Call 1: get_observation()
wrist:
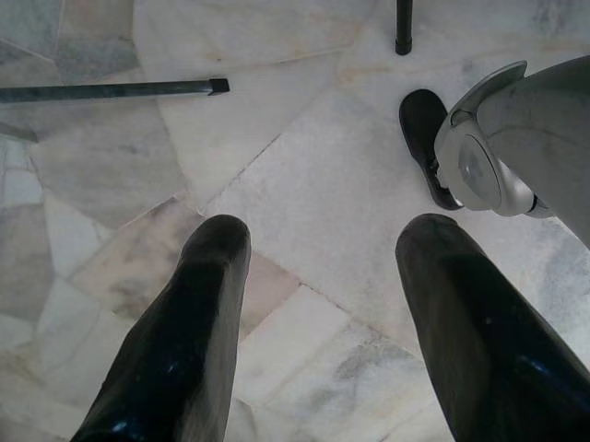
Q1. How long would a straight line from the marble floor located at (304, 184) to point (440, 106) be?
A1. 23.9 centimeters

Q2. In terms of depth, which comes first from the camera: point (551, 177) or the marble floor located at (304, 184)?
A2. point (551, 177)

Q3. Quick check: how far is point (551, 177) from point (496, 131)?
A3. 5.3 centimeters

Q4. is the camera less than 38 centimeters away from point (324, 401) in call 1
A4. nope

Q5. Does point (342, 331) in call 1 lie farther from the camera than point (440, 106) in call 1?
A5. yep

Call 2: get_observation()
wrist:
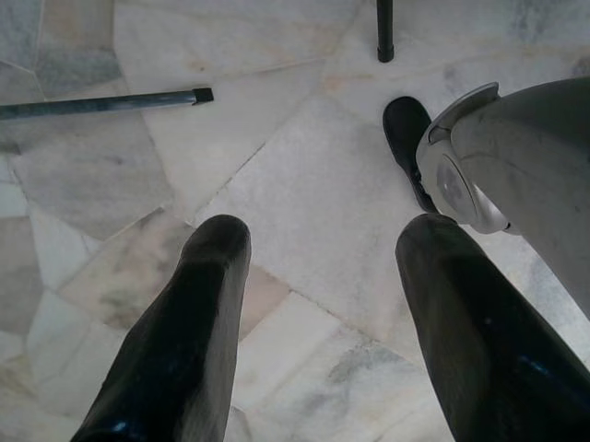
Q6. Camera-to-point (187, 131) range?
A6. 61.8 centimeters

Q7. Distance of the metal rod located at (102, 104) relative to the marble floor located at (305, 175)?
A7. 31.1 centimeters

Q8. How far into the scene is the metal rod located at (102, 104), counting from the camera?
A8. 48.8 centimeters

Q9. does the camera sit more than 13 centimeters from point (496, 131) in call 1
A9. yep

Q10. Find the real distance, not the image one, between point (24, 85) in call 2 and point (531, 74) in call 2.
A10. 83.0 centimeters

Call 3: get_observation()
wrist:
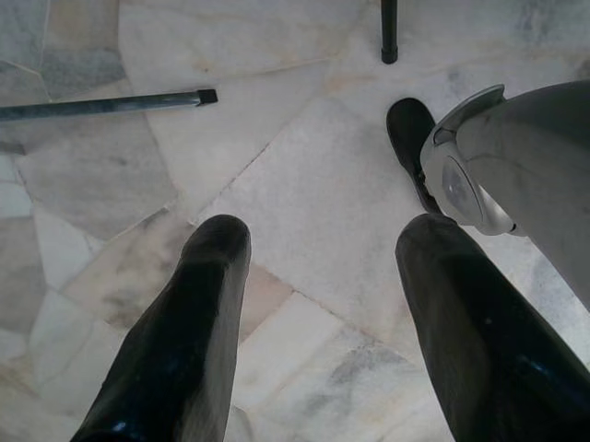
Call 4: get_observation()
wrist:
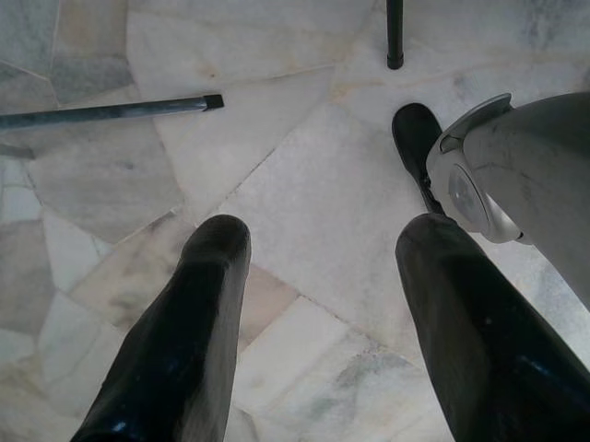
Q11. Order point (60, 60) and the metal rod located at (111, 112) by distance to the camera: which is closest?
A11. the metal rod located at (111, 112)

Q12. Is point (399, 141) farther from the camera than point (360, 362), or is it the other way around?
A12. point (360, 362)

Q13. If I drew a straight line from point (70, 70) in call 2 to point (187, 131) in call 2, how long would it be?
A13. 23.0 centimeters

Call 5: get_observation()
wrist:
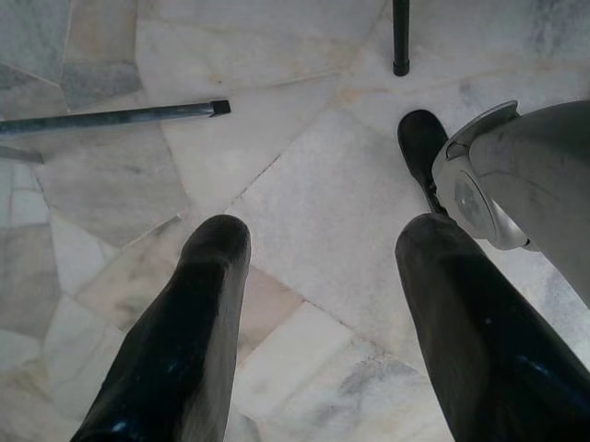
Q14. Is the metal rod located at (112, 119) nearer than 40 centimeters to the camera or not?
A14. nope

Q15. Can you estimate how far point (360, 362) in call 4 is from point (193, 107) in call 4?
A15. 52.6 centimeters

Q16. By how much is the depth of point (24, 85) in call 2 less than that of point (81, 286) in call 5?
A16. 10.9 centimeters

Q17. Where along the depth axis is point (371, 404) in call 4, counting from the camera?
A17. 68.3 centimeters

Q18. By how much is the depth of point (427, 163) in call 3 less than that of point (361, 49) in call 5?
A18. 22.6 centimeters

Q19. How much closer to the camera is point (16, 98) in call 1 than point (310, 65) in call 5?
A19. 15.8 centimeters

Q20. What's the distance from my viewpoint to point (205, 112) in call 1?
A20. 61.8 centimeters

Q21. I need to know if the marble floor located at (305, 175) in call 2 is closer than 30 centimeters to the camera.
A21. nope

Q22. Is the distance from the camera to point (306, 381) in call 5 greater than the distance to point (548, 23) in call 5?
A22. yep

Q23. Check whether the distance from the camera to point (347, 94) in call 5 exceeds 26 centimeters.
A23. yep

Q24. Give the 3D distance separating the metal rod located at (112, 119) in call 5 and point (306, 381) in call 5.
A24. 55.0 centimeters

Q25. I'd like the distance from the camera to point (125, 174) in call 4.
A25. 66.4 centimeters

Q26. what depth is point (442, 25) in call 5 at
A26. 53.2 centimeters

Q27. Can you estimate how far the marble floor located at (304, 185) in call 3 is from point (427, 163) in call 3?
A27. 30.1 centimeters

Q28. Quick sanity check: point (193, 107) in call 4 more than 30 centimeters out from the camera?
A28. yep

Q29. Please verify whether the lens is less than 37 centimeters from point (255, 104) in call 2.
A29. nope

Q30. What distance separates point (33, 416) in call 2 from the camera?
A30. 86.1 centimeters

